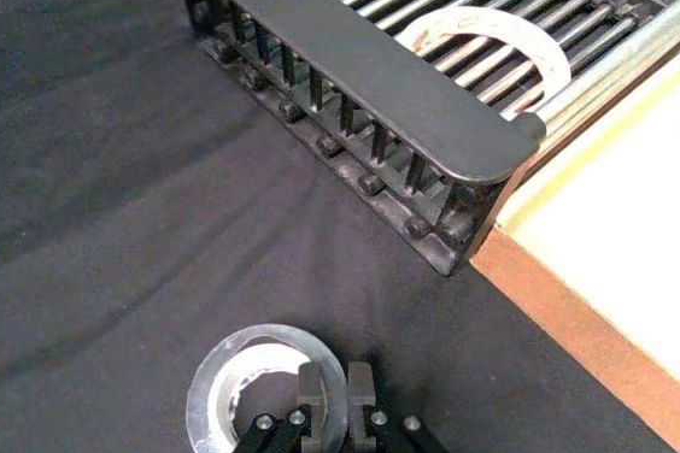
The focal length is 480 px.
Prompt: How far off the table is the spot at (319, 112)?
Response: 0.8 inches.

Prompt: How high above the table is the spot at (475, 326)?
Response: 0.0 inches.

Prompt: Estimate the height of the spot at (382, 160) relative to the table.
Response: 0.9 inches.

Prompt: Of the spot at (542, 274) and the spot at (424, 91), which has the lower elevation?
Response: The spot at (542, 274).

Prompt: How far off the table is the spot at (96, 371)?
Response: 0.0 inches.

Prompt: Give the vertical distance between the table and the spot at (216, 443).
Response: 0.8 inches.

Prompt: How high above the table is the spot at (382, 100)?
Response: 3.4 inches.

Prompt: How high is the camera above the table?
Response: 8.0 inches.

